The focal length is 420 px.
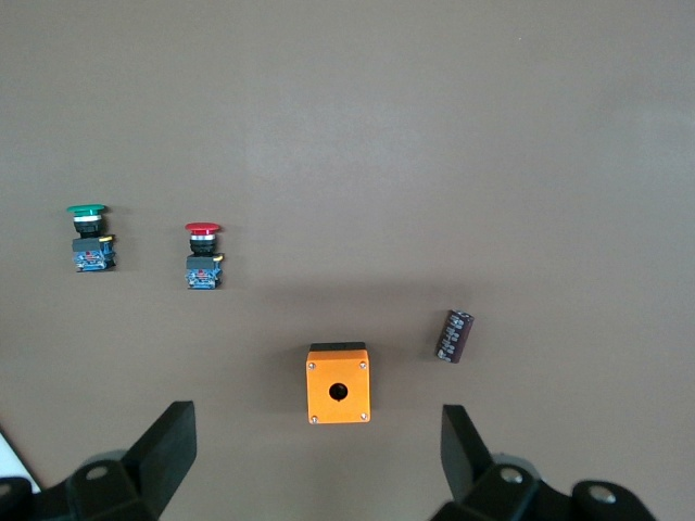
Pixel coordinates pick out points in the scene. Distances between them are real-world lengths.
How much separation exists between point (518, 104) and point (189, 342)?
19.88 inches

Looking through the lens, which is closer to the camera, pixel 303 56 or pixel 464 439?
pixel 464 439

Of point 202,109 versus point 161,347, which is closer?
point 202,109

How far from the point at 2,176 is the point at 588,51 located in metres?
0.718

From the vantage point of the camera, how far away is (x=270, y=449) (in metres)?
0.565

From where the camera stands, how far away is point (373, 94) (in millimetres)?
497

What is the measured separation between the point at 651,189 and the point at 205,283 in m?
0.562

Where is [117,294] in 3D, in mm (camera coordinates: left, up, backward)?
(294, -41, -528)

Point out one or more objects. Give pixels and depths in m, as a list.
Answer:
- table (315, 450): 0.566 m

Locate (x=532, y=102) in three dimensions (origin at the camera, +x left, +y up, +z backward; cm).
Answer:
(-22.0, 19.2, -50.2)

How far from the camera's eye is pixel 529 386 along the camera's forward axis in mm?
558

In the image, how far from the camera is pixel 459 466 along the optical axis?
0.123 m

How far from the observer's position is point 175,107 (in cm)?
49.5

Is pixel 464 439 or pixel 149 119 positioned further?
pixel 149 119

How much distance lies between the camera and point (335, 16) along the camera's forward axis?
483 mm

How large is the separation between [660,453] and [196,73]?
2.577 feet

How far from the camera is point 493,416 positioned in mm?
564

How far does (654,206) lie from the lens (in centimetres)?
52.5
